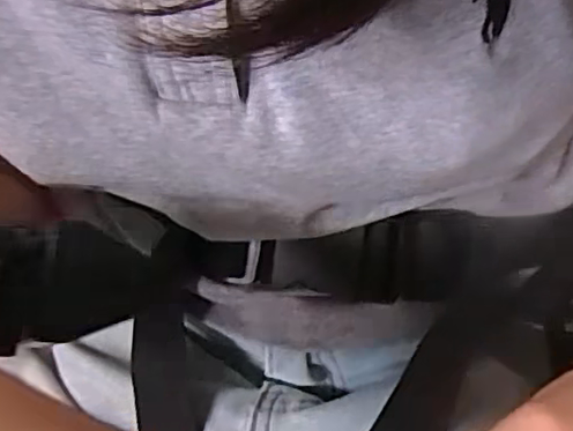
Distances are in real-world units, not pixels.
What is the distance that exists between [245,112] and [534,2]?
9.5 centimetres

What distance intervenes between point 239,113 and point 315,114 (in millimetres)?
25

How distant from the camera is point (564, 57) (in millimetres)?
206

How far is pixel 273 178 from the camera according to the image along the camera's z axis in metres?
0.222

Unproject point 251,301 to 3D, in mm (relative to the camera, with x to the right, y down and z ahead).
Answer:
(-14, 35, 297)

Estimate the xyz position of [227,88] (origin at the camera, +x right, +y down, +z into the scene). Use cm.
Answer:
(-1.8, -4.1, 20.9)

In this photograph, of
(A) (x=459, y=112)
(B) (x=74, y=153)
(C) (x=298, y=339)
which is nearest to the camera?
(A) (x=459, y=112)

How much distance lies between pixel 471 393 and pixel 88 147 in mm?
186

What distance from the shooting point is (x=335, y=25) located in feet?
0.507

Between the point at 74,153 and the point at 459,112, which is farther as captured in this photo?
the point at 74,153

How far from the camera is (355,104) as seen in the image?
214 mm

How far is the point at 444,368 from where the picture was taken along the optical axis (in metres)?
0.291

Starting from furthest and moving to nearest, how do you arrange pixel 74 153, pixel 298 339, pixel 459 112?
pixel 298 339, pixel 74 153, pixel 459 112

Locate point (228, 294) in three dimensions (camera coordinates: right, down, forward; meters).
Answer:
(-0.024, 0.032, 0.298)

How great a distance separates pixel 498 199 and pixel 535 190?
0.063 feet

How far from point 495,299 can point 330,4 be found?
18.1cm

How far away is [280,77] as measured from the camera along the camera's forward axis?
0.683 feet

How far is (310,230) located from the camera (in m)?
0.265

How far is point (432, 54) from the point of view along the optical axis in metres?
0.186

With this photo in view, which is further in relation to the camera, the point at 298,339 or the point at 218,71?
the point at 298,339

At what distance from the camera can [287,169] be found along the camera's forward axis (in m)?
0.219

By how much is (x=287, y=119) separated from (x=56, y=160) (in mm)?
86

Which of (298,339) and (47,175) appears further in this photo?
(298,339)
